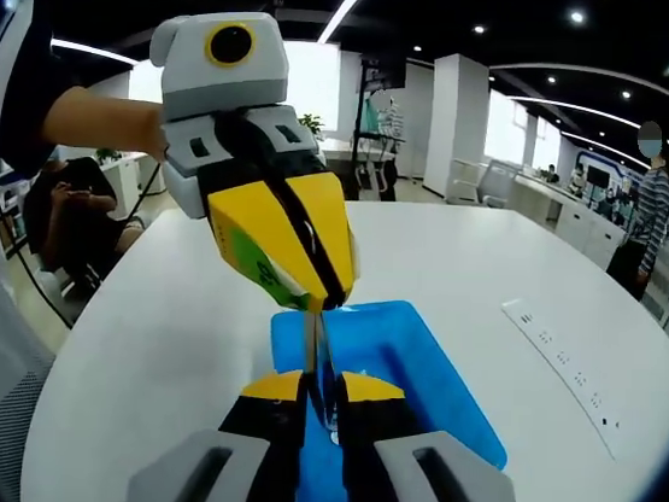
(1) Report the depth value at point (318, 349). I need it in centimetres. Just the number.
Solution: 10
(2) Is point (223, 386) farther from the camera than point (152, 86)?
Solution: no
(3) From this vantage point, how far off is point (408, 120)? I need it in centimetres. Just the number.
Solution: 402
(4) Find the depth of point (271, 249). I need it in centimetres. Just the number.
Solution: 7
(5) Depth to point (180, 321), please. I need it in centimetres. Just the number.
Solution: 23
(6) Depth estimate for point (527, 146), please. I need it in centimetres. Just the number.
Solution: 408
